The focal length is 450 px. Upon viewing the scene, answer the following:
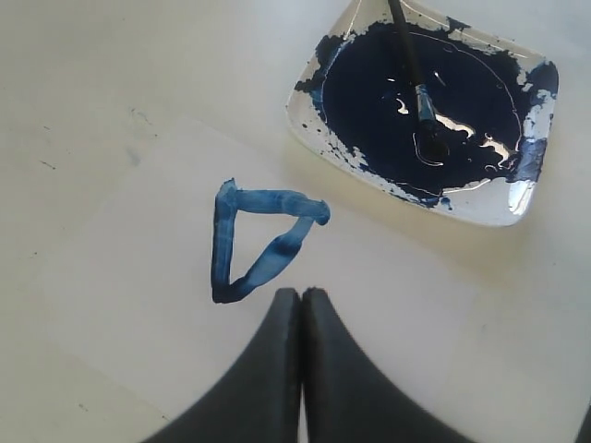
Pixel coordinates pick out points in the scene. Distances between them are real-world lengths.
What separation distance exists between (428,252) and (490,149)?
0.127m

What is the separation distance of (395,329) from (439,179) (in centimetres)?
14.3

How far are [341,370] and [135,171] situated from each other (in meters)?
0.353

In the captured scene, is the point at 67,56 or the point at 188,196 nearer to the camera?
the point at 188,196

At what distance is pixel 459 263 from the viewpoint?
1.252 feet

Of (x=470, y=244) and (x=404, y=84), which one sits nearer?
(x=470, y=244)

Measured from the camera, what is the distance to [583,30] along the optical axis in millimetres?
547

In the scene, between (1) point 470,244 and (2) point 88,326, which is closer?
(2) point 88,326

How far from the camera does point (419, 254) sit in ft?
1.254

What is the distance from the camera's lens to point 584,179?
0.436m

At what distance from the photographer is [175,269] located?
13.97 inches

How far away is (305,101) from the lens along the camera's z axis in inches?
16.96

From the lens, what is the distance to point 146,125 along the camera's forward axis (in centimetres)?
42.0

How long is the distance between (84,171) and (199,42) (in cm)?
18.5

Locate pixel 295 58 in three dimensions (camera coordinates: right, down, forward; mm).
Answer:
(1, -151, 482)

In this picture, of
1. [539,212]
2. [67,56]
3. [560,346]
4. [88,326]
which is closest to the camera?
[88,326]

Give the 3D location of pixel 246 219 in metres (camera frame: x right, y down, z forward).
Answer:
(-0.040, 0.015, 0.382)

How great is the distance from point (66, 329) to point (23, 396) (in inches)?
1.89

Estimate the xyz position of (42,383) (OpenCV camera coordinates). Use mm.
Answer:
(-168, 122, 308)

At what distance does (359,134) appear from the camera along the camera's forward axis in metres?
0.426

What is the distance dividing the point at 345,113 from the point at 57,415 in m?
0.333

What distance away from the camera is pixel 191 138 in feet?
1.370

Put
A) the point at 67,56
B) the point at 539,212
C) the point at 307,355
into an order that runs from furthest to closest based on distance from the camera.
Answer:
the point at 67,56 → the point at 539,212 → the point at 307,355
